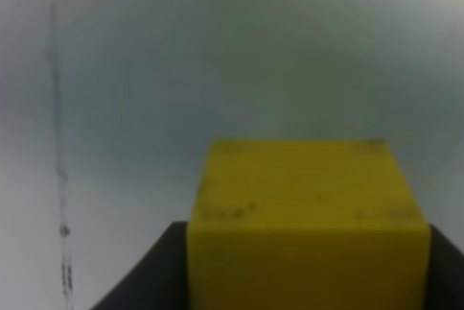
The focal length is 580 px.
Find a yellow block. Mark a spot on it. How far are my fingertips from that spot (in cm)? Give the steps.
Where the fingertips would meet: at (303, 244), depth ≈ 12.4 cm
Yellow block: at (309, 233), depth ≈ 9.6 cm
Ahead = object depth − fingertip depth = 9.6 − 12.4 = -2.8 cm
Right of the fingertips ≈ 0.0 cm
Down from the fingertips ≈ -0.9 cm
Straight-line distance = √(ahead² + right² + down²) = √((-2.8)² + 0.0² + (-0.9)²) = 2.9 cm
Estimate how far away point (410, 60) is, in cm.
15.4
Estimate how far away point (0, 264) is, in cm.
18.7
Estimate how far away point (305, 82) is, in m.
0.158
